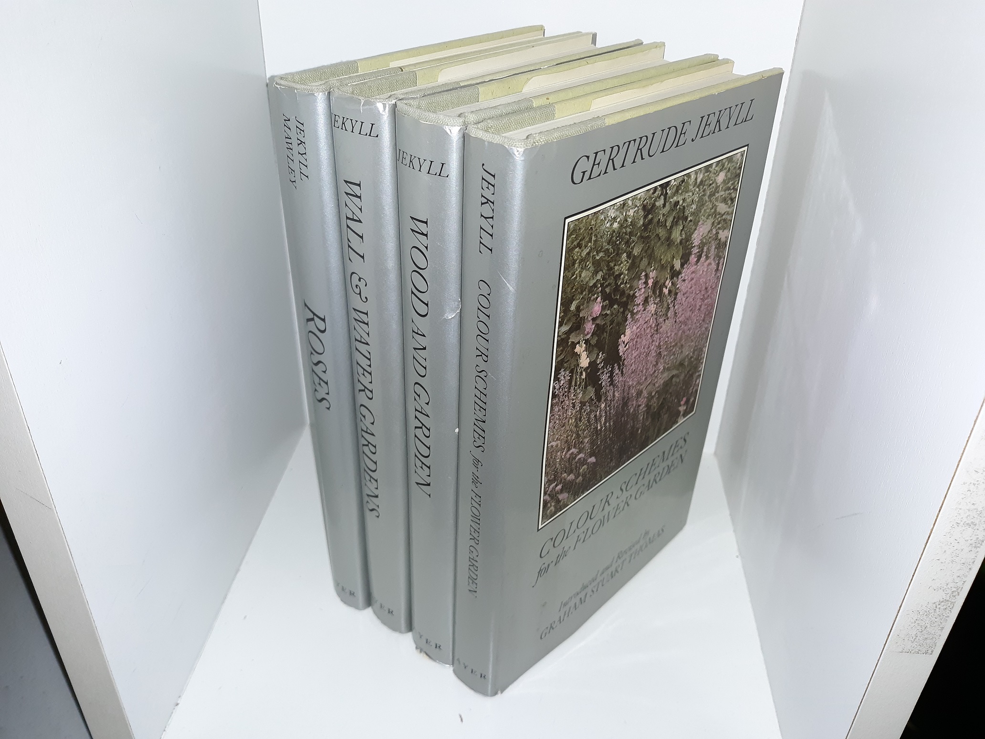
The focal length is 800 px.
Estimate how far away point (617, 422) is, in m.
0.295
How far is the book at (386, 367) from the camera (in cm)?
33.7
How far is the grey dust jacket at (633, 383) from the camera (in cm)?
30.7
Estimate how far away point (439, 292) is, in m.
0.309
